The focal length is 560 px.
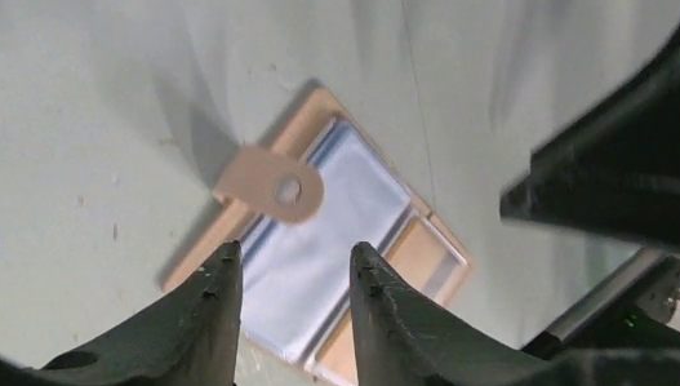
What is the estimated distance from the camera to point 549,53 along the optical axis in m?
0.320

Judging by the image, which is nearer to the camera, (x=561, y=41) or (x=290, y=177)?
(x=290, y=177)

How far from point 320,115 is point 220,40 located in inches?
2.17

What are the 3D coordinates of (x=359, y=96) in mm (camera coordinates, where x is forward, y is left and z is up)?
(244, -8, 42)

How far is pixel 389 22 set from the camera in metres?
0.242

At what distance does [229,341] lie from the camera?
121mm

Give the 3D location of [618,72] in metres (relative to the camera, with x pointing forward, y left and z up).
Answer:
(0.371, -0.180, 0.078)

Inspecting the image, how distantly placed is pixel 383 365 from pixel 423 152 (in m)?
0.194

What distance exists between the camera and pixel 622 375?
0.035 meters

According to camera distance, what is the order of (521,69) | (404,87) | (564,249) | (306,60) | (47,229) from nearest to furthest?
1. (47,229)
2. (306,60)
3. (404,87)
4. (521,69)
5. (564,249)

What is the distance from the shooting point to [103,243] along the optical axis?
19.2cm

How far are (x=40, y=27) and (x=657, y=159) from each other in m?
0.205

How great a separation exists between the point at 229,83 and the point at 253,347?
12.0 cm

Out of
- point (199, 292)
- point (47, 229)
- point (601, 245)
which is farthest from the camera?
point (601, 245)

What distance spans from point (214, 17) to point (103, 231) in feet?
0.280

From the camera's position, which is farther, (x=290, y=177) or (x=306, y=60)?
(x=306, y=60)

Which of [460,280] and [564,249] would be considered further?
[564,249]

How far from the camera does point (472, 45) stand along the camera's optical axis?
0.279 m

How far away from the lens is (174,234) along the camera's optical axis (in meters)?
0.209

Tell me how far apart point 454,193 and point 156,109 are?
0.173 metres

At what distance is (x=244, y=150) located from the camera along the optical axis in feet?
0.707

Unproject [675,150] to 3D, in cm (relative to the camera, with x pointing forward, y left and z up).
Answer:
(19.2, -11.1, 1.4)

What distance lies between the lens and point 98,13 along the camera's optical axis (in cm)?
16.9
